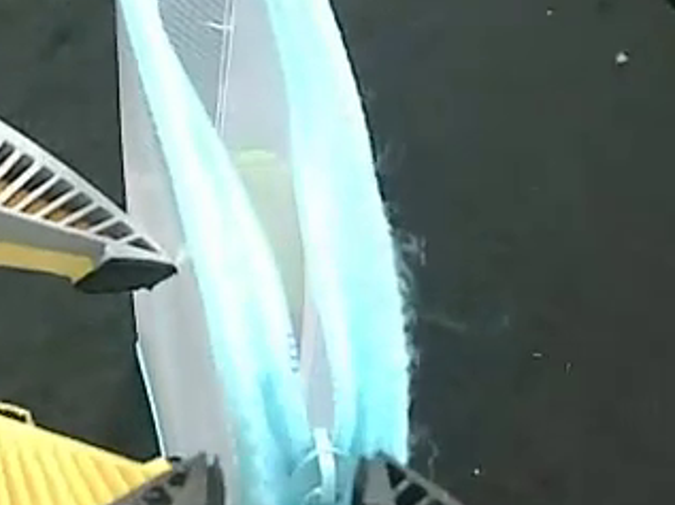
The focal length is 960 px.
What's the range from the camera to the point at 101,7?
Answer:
roughly 409 mm
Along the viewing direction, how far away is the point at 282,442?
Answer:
roughly 132 mm
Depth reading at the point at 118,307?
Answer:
roughly 346 mm
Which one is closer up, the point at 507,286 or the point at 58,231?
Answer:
the point at 58,231
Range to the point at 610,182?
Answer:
roughly 436 mm
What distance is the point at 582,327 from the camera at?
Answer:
roughly 396 mm
